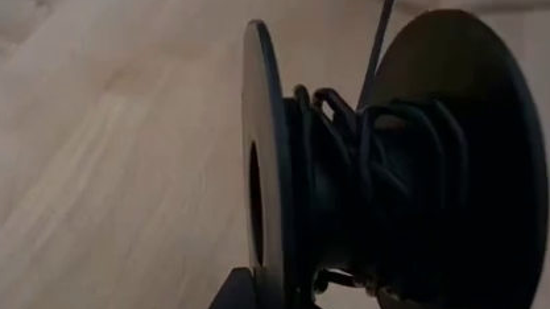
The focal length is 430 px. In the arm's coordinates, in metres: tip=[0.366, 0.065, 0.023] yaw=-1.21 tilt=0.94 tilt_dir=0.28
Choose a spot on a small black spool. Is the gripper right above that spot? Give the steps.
Small black spool: at (396, 186)
Spot straight below the gripper: (260, 292)
Error right in the image ≈ 0.017 m
Error up in the image ≈ 0.001 m
Image right, in the arm's axes = (cos(yaw), sin(yaw)) = (cos(-1.21), sin(-1.21)) = (0.353, -0.936)
Image up, in the arm's axes = (-sin(yaw), cos(yaw)) = (0.936, 0.353)
Move = error right × image right + error up × image up = 0.017 × (0.353, -0.936) + 0.001 × (0.936, 0.353) = (0.007, -0.016) m
Goal = tip + move = (0.366, 0.065) + (0.007, -0.016) = (0.373, 0.049) m
Length of the move = √(0.007² + (-0.016)²) = 0.017 m
Lined up (within 0.02 m)? 0.017 < 0.02, so yes
